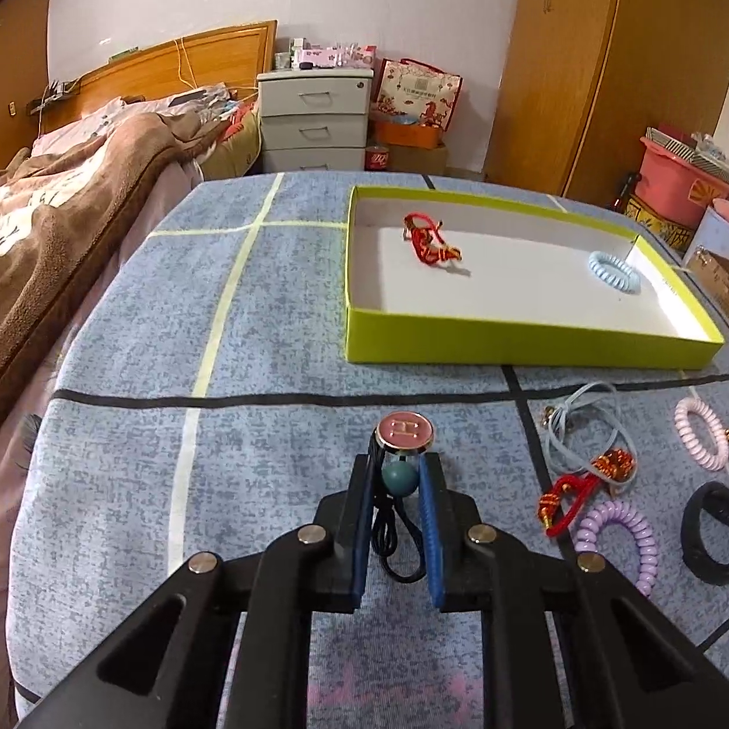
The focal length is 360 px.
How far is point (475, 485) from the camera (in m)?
0.14
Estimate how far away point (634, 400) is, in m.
0.18
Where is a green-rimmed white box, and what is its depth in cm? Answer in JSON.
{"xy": [521, 298], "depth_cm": 22.2}
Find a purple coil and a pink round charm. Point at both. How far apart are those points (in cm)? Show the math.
Purple coil: pixel (612, 511), depth ≈ 12.6 cm
Pink round charm: pixel (405, 430), depth ≈ 12.5 cm
Difference in the image plane ≈ 9.9 cm
Depth difference = 12.6 - 12.5 = 0.1 cm
Straight-line distance = √(difference in the image plane² + depth difference²) = √(9.9² + 0.1²) = 9.9 cm
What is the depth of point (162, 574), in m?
0.10
